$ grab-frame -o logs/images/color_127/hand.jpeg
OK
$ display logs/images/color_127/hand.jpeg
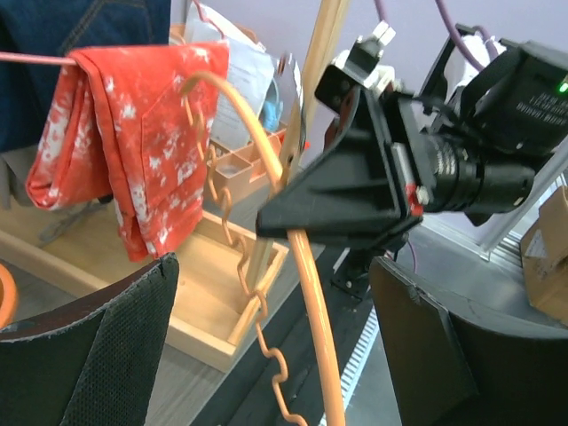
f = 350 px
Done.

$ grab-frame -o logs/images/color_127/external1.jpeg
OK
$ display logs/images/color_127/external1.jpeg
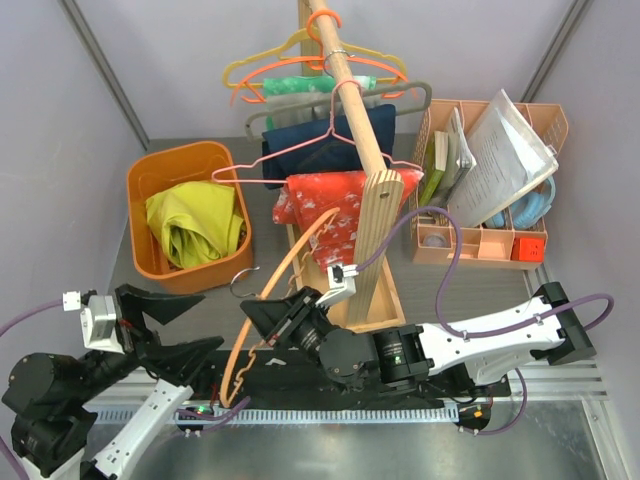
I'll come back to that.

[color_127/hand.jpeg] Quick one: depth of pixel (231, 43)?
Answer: Approx. 79.8 centimeters.
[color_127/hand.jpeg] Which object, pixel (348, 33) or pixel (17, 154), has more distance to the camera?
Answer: Pixel (348, 33).
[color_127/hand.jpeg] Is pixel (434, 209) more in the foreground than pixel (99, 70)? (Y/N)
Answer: Y.
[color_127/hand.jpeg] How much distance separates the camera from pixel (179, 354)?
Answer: Approx. 50.1 centimeters.
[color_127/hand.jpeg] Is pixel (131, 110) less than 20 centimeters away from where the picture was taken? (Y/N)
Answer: N.
